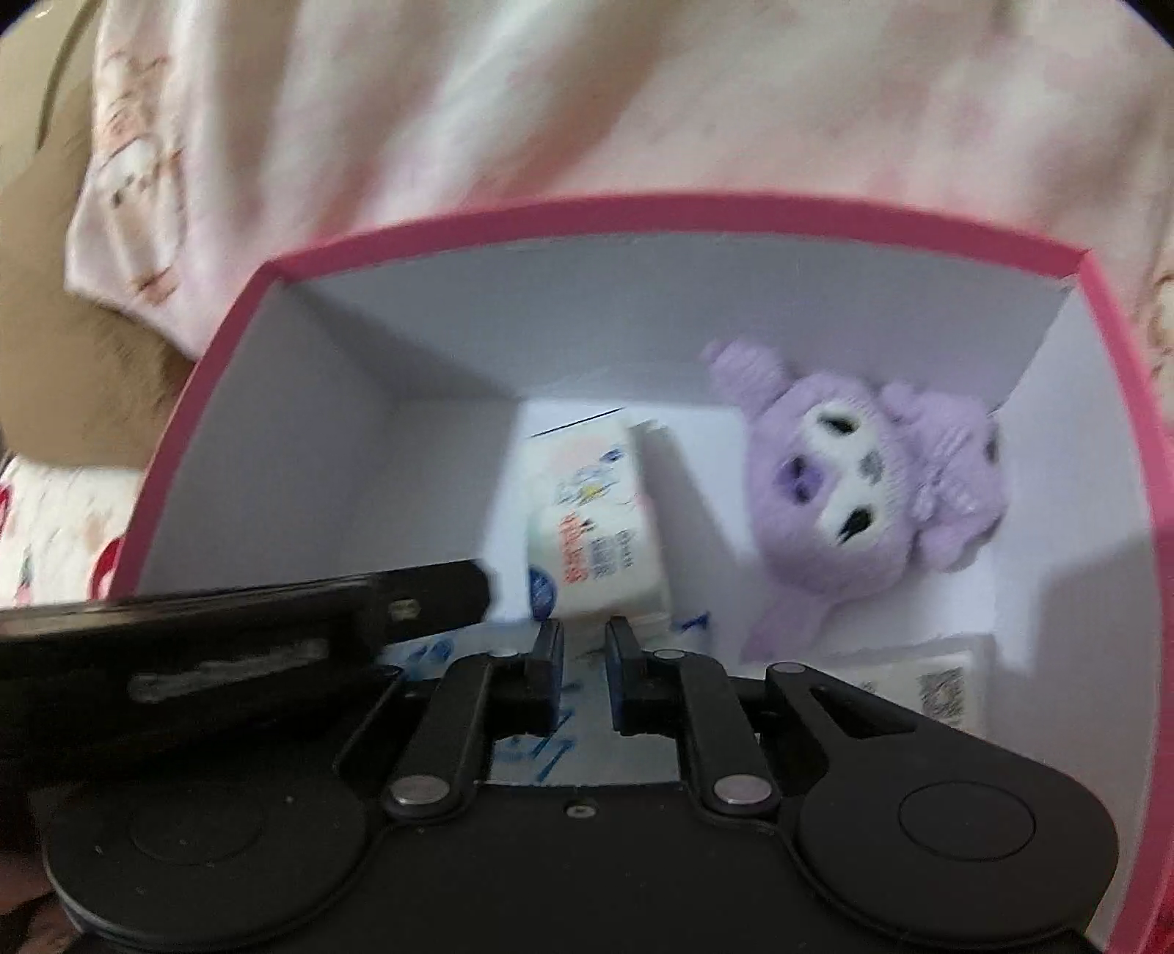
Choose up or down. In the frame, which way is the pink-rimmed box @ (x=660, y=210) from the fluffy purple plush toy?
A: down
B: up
B
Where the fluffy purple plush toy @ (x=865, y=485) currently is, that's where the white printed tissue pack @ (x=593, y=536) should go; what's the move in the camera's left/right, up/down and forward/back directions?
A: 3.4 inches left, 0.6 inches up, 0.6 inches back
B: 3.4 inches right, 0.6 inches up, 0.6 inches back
B
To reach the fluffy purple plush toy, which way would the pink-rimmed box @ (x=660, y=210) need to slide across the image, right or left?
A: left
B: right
B
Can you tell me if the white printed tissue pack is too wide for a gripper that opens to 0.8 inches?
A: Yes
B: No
A
